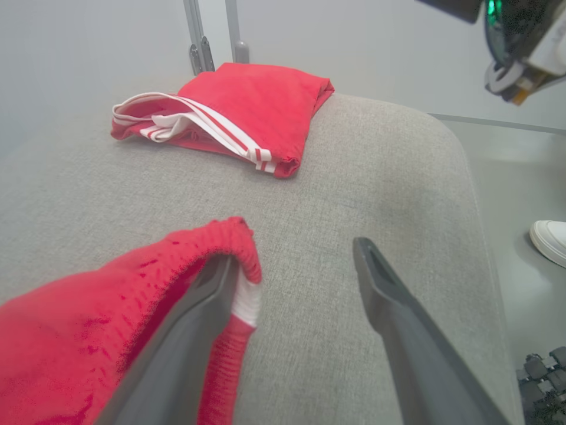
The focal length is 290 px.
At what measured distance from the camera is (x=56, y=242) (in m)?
0.21

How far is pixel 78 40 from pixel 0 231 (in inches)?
21.91

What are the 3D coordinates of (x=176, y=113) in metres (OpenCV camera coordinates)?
(-0.105, -0.098, 0.296)

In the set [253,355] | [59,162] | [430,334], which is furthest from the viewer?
[59,162]

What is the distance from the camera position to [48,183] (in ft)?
0.84

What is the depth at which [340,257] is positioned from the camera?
0.734ft

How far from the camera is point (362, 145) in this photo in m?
0.33

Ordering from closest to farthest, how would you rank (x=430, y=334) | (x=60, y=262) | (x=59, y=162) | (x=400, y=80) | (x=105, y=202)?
(x=430, y=334)
(x=60, y=262)
(x=105, y=202)
(x=59, y=162)
(x=400, y=80)

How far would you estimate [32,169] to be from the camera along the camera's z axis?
272 millimetres

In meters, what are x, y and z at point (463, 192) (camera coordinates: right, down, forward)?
(0.184, -0.021, 0.285)

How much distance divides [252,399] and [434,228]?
0.647 ft

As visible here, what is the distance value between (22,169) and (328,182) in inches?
11.17

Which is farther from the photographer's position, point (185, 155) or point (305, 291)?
point (185, 155)

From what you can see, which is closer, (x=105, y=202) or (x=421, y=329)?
(x=421, y=329)

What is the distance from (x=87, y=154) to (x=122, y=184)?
68 millimetres

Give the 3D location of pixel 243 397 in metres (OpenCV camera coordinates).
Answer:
(-0.021, 0.097, 0.147)

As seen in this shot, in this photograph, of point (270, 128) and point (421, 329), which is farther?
point (270, 128)

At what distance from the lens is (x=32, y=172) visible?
26.8cm

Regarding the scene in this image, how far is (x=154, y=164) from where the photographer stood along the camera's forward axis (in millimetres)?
286

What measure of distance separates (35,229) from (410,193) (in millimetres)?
313

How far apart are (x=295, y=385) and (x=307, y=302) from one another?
0.05m

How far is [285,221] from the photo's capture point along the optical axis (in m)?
0.25

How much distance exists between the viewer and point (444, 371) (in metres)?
0.06
